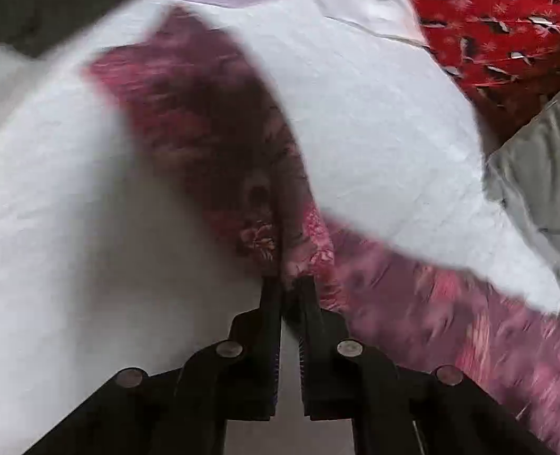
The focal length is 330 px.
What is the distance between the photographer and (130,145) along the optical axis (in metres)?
0.145

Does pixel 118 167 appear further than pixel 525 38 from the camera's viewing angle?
No

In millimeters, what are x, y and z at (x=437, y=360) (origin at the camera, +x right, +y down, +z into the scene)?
(84, 74, 152)

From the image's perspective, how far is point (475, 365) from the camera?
0.158 meters

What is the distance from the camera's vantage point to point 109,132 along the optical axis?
14.2 cm

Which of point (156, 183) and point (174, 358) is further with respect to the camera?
point (156, 183)

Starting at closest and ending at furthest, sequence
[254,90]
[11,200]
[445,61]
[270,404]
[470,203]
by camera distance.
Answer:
[270,404] < [11,200] < [254,90] < [470,203] < [445,61]

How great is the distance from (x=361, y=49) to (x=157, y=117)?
0.198 m

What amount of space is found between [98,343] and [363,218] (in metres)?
0.152

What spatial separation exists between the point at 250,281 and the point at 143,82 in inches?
4.71

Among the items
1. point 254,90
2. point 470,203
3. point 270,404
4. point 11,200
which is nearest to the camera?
point 270,404

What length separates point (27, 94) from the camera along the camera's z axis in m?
0.128

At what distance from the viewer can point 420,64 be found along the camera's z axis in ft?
0.950

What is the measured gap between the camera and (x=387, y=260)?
0.177m

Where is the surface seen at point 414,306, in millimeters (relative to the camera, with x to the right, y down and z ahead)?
(73, 44, 162)

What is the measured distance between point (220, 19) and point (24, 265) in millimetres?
204

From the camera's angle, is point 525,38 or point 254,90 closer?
point 254,90

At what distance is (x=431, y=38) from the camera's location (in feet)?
1.063

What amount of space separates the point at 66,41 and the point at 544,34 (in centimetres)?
46.6

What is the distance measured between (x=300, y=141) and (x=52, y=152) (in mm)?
137

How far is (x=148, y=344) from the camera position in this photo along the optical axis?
0.122 m

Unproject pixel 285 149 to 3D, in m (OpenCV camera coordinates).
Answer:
(0.003, -0.035, 0.145)

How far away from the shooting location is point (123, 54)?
156 millimetres
